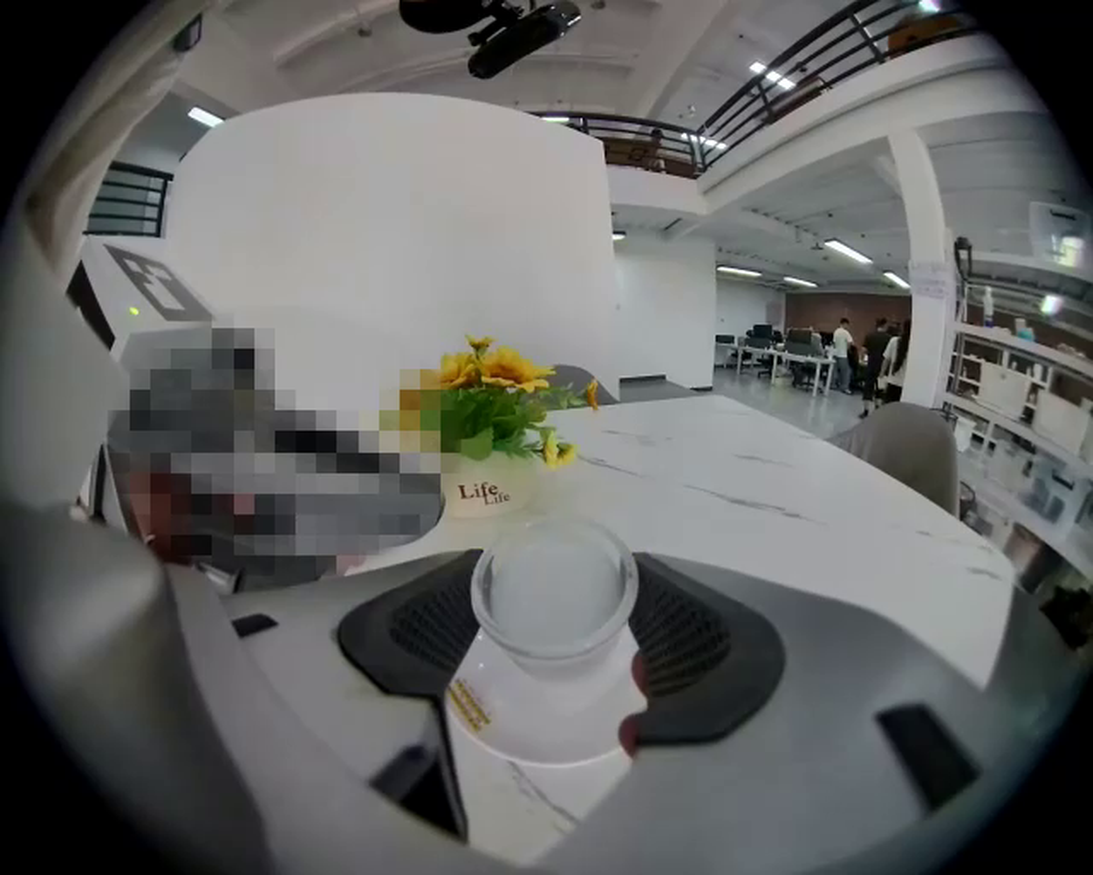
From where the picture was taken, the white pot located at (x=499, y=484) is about 0.255 m away.
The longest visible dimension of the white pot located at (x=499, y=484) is 0.096 m.
